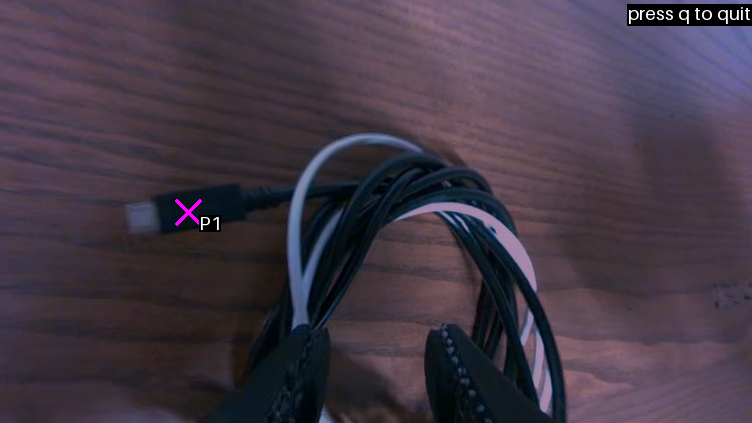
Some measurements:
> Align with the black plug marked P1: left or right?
left
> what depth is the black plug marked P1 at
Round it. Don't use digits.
eleven centimetres
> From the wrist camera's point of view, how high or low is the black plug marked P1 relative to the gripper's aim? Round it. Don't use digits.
up by two centimetres
